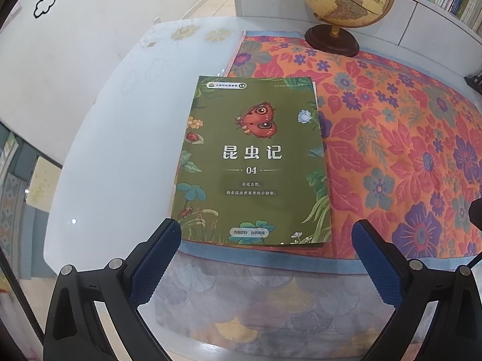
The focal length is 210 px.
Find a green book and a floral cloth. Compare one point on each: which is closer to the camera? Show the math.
Green book: pixel (251, 179), depth ≈ 21.8 cm
Floral cloth: pixel (408, 152), depth ≈ 29.1 cm
Depths: 21.8 < 29.1
Closer: green book
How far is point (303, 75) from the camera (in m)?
0.356
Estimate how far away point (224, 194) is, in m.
0.211
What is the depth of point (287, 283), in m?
0.221
